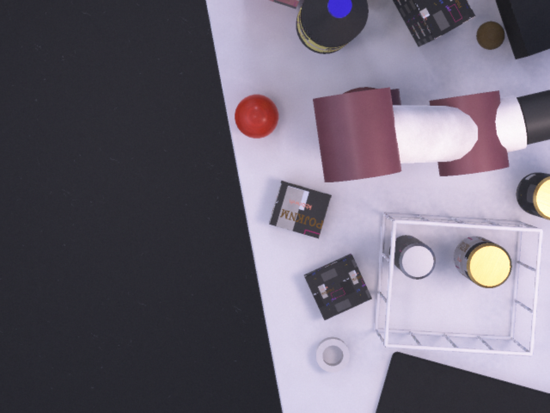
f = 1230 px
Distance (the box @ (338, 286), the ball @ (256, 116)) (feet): 1
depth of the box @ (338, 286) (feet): 6
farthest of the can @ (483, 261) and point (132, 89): point (132, 89)
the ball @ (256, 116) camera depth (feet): 6
